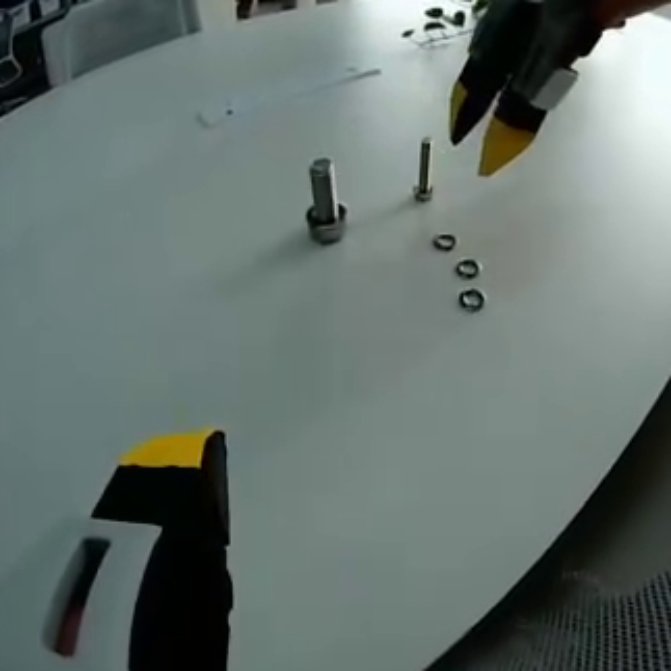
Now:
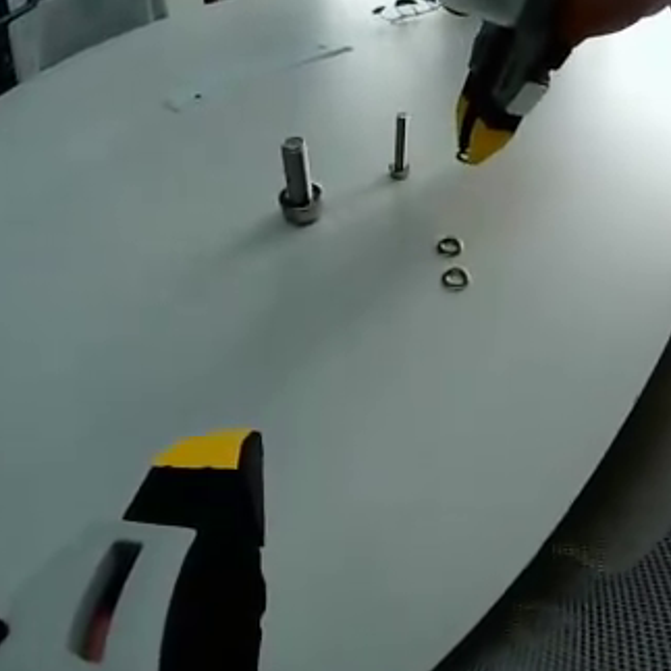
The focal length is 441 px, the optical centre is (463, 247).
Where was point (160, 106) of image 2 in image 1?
[191, 121]
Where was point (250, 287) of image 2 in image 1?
[272, 301]
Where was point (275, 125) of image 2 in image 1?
[303, 146]
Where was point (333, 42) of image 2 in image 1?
[362, 64]
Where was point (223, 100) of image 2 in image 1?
[252, 118]
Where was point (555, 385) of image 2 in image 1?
[567, 407]
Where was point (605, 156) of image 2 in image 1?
[627, 182]
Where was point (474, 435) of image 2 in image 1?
[484, 452]
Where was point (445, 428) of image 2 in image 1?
[456, 445]
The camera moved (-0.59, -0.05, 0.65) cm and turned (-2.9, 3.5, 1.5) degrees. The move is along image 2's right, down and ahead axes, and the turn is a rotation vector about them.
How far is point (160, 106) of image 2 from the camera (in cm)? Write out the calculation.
Same point in image 1: (191, 121)
Lens distortion: too large to triangulate
Depth by eye ≈ 45.7 cm
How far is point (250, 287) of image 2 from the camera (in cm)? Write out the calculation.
Same point in image 1: (272, 301)
Lens distortion: too large to triangulate
Depth by eye ≈ 27.8 cm
